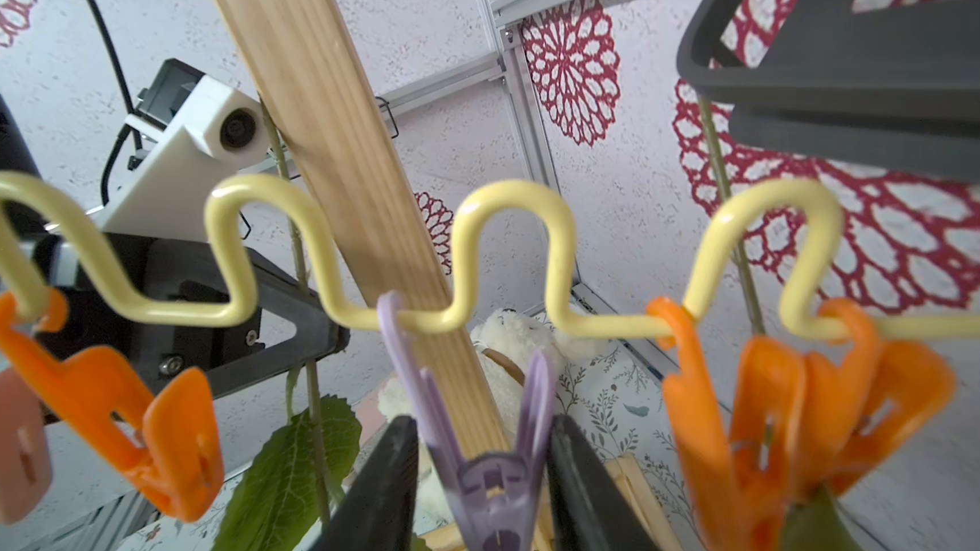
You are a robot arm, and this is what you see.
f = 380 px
Where does the green stem seen at <323, 475> sit, left or right, with respect to the gripper? Tell me briefly.
Pretty sure it's left.
Tell me how far into the scene the green stem seen at <323, 475> sits, measured from the camera. Tell me briefly.
It's roughly 157 mm from the lens.
In the wrist camera image, what side-to-side and up-down translation aligns the tool tip with the lilac clothespin seen at <495, 521>? Tell me briefly.
It needs 3 mm to the right and 5 mm down.
